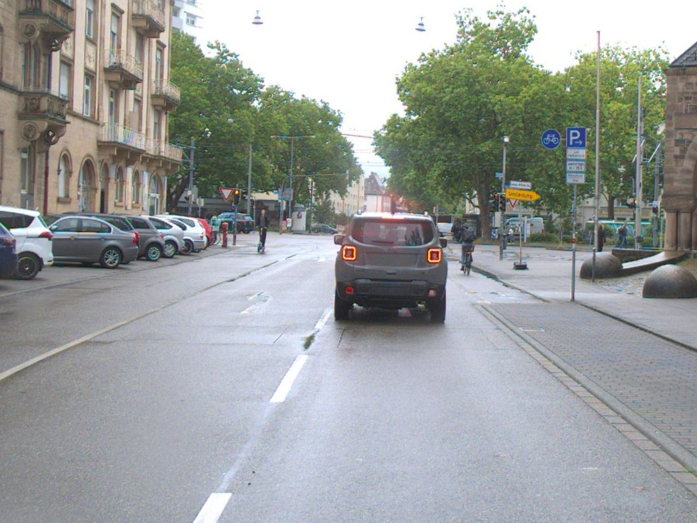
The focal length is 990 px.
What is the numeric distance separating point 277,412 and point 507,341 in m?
5.88

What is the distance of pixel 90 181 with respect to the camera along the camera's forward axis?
161ft

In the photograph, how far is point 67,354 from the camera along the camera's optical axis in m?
11.3

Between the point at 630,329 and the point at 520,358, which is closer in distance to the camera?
the point at 520,358

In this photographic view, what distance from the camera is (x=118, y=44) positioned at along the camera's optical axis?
52582 millimetres

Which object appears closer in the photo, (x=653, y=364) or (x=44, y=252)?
(x=653, y=364)

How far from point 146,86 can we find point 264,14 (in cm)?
2047

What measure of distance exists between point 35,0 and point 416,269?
92.2 ft

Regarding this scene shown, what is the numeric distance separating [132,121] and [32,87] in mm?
14791

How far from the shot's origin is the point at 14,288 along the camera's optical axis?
67.5 ft

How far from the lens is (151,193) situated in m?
61.6

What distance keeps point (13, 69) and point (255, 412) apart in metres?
32.8

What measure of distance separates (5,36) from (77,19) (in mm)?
8788

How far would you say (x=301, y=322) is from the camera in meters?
14.9

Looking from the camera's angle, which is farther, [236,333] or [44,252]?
[44,252]

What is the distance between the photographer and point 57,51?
40.9 m

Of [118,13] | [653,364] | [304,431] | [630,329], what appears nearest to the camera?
[304,431]

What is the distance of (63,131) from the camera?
40.7 metres

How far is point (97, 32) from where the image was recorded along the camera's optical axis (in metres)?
48.4

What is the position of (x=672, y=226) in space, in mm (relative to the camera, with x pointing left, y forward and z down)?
(-11318, 33783, -1147)

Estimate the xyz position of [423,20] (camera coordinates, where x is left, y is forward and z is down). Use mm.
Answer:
(-2990, 39235, -9234)

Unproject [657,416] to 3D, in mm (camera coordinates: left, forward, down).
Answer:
(-2443, 7716, 1172)

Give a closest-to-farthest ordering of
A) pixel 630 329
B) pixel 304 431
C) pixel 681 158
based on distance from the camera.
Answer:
pixel 304 431 < pixel 630 329 < pixel 681 158
